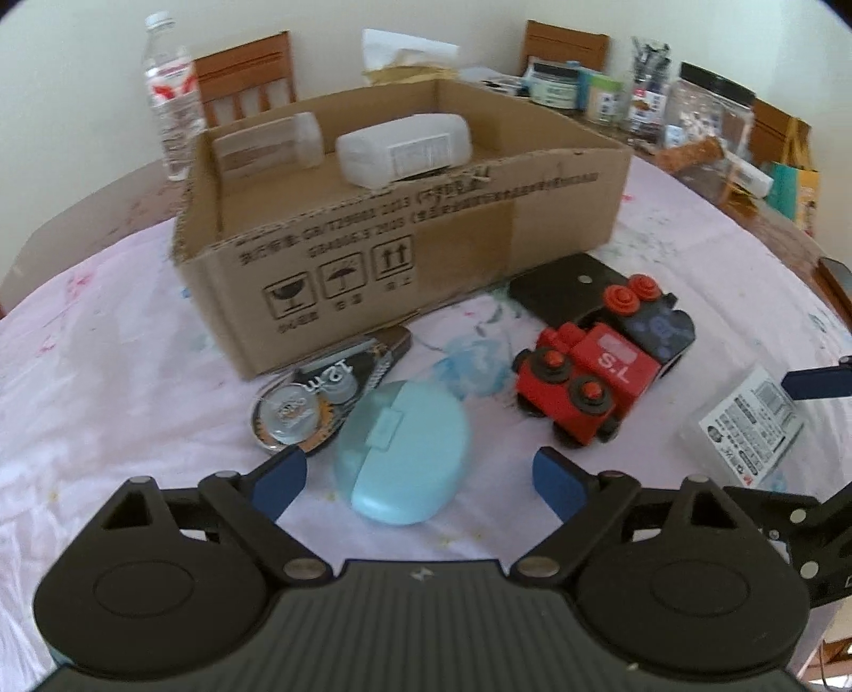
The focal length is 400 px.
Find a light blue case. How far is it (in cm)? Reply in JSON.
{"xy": [403, 441], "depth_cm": 14.2}
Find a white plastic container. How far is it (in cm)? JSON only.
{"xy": [379, 155], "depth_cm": 24.3}
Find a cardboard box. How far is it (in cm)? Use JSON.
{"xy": [291, 263], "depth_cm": 14.8}
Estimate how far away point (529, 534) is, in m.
0.136
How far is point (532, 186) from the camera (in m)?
0.179
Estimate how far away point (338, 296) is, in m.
0.173
